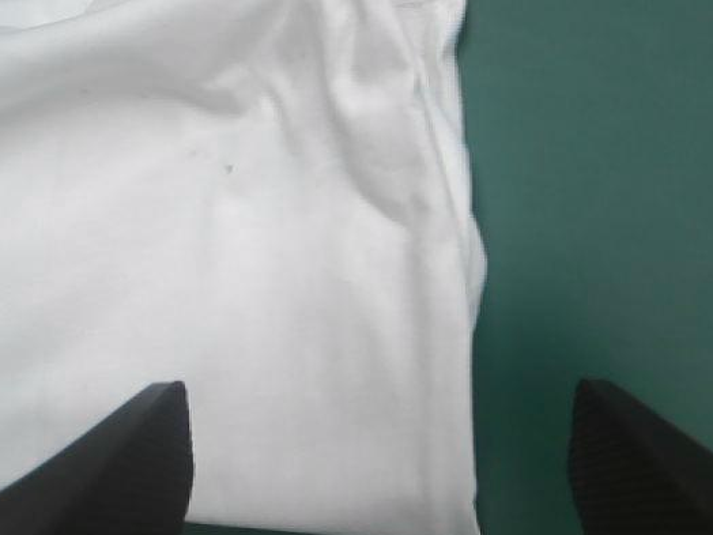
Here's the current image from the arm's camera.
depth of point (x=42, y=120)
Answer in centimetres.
about 27.0 centimetres
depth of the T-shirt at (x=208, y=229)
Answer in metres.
about 0.250 metres
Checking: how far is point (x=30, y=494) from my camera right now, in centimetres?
about 8.4 centimetres
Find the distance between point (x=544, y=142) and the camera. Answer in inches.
about 9.1 inches
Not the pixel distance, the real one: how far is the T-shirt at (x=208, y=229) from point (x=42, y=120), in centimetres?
about 8.5 centimetres
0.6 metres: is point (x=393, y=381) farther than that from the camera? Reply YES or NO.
NO
